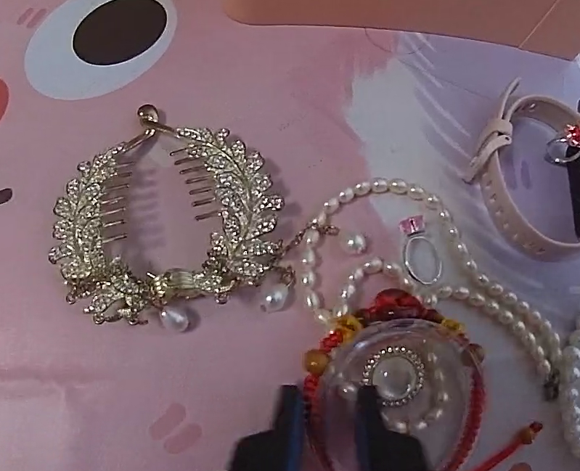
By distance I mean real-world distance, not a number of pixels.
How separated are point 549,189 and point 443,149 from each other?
0.160ft

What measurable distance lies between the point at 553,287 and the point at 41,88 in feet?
0.712

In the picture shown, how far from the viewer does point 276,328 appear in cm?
13.5

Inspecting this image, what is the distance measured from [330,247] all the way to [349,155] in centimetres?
3.5

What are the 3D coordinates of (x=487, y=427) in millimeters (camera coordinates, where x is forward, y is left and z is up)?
(129, -66, -64)

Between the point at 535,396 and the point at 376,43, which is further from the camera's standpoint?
the point at 376,43

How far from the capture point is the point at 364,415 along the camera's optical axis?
9.9 cm

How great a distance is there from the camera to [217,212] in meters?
0.144

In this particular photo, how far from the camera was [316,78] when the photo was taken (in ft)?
0.542

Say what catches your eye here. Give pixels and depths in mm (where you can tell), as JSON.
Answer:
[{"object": "pink-stone ring", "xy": [419, 249]}, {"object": "red-stone ring", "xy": [568, 144]}, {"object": "rhinestone brooch", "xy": [391, 376], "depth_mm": 130}, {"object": "beige smartwatch", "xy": [553, 183], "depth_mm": 161}, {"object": "red cord bracelet", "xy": [459, 445]}, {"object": "long pearl necklace", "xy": [459, 271]}]

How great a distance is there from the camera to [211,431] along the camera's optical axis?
123 mm

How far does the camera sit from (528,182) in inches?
6.30

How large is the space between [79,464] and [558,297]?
0.179m

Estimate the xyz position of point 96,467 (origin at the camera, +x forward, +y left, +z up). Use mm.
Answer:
(116, 62, -70)

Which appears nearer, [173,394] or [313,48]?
[173,394]

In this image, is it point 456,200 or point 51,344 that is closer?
point 51,344

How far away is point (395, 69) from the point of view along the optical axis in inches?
6.72

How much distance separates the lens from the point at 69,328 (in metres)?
0.129
